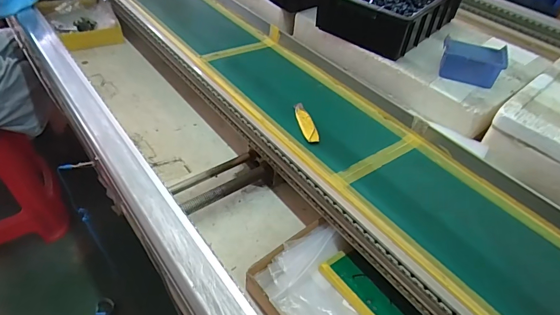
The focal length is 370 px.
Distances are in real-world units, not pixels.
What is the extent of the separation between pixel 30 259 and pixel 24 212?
0.150 metres

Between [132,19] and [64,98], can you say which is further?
[132,19]

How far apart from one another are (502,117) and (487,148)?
5.6cm

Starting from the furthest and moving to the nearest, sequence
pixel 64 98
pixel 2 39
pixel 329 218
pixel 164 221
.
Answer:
pixel 2 39
pixel 64 98
pixel 329 218
pixel 164 221

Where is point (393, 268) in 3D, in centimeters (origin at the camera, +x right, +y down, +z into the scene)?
(13.8, 13.6, 45.2)

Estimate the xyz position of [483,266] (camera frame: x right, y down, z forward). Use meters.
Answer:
(0.237, 0.127, 0.431)

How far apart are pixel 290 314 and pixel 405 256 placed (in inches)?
6.30

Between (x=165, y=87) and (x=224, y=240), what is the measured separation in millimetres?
421

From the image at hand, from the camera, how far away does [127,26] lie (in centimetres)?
90.2

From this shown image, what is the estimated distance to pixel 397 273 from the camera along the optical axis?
448mm

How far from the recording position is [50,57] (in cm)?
64.7

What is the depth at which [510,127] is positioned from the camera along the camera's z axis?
21.09 inches

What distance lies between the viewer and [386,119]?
0.623 meters

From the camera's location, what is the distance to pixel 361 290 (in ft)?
1.607

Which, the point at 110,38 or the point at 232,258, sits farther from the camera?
the point at 110,38

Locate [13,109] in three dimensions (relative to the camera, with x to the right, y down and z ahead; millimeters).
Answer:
(-680, -122, 949)

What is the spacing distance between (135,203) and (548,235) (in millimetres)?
525

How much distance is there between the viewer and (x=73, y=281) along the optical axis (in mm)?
1084

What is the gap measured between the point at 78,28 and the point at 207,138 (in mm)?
497

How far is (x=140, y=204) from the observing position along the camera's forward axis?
0.459m

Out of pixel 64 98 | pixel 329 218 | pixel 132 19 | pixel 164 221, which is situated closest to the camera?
pixel 164 221

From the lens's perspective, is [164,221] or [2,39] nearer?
[164,221]

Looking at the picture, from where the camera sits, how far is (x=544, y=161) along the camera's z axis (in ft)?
1.702
